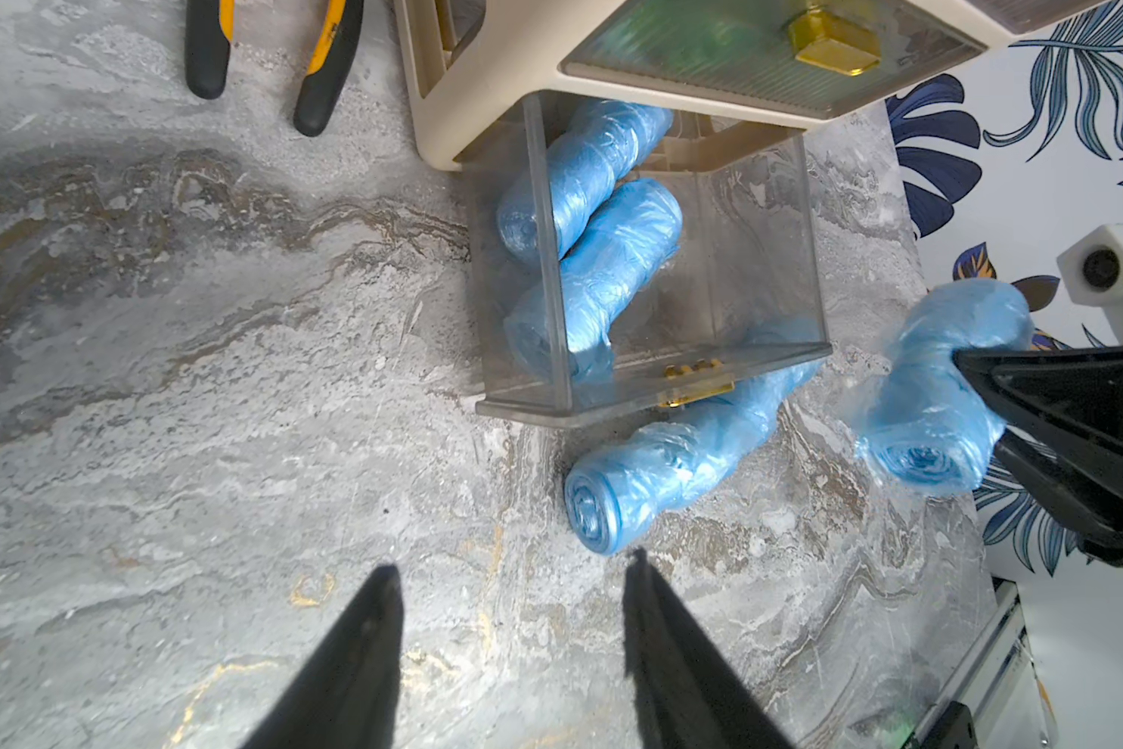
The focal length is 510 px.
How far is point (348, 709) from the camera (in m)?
0.067
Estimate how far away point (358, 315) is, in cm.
20.4
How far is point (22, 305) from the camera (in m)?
0.150
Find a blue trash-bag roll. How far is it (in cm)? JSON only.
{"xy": [925, 424], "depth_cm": 22.3}
